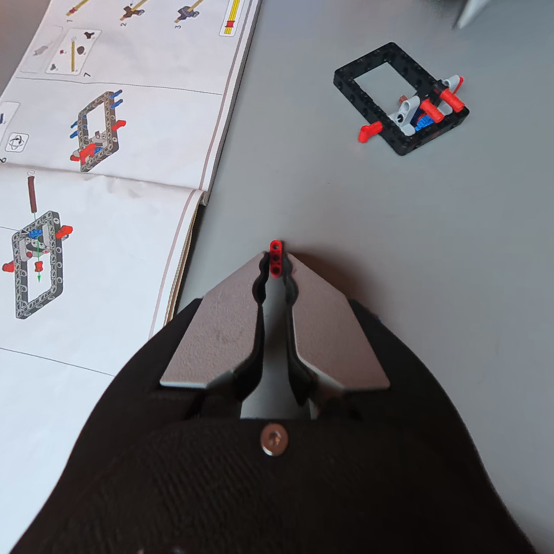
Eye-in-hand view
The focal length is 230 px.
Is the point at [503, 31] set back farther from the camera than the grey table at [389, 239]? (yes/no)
Yes.
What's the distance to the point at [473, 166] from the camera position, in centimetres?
16.4 cm.
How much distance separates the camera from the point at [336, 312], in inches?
3.5 in.
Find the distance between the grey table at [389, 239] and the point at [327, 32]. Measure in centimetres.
19.3 cm.
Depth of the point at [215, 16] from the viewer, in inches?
8.0 in.
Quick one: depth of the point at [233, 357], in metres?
0.072 m.
